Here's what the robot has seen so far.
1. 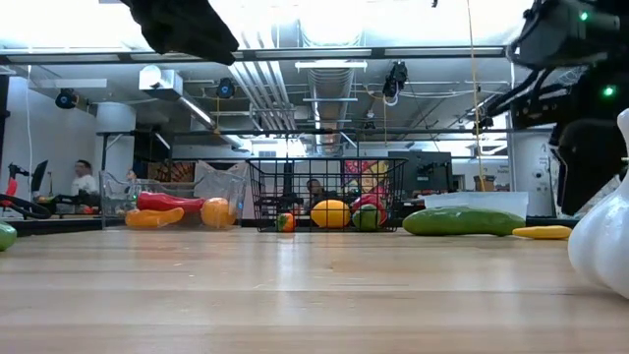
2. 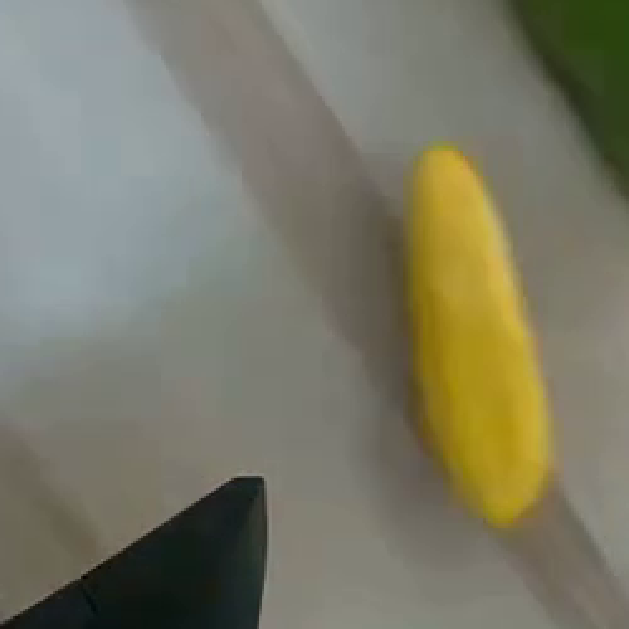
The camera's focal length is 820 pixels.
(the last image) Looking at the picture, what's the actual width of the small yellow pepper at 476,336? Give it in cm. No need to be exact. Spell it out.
Two centimetres
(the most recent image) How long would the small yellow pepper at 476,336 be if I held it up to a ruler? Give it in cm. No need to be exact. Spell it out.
Six centimetres
